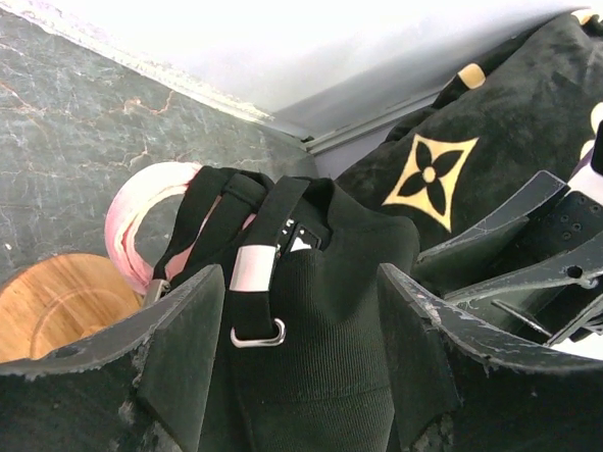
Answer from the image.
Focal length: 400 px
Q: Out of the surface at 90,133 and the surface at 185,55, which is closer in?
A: surface at 90,133
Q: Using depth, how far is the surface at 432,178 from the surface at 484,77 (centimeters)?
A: 23.2
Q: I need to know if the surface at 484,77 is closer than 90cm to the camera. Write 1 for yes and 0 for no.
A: 1
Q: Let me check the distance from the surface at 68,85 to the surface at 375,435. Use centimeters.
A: 41.5
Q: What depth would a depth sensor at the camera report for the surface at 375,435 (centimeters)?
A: 17.1
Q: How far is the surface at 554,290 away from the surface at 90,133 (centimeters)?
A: 42.1
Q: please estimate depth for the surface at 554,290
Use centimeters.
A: 23.8
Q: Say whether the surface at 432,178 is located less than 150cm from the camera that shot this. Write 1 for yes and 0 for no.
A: 1
